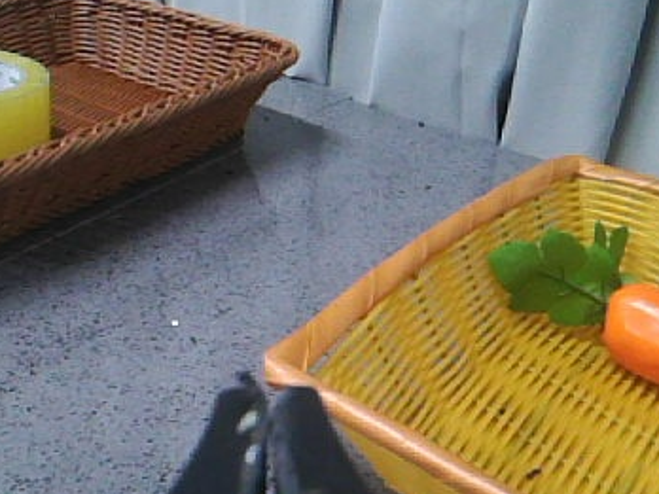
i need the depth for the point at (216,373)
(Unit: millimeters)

429 millimeters

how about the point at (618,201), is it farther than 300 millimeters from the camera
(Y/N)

Y

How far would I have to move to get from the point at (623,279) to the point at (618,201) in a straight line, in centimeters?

4.4 centimeters

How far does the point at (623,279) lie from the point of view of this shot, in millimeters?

503 millimeters

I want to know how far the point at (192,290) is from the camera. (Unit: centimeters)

48.8 centimeters

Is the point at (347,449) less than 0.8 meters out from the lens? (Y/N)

Y

